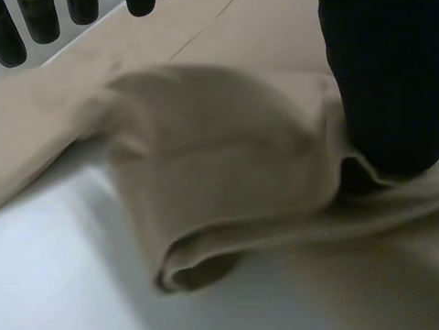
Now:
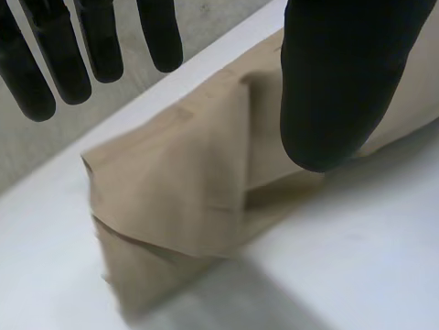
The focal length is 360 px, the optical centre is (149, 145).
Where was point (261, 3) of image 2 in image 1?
out of view
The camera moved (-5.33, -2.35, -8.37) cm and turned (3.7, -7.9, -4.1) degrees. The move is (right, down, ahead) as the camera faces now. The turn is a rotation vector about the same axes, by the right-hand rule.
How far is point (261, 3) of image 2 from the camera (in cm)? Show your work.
Same point in image 1: out of view, so can't triangulate
Estimated depth ≈ 82.8 cm
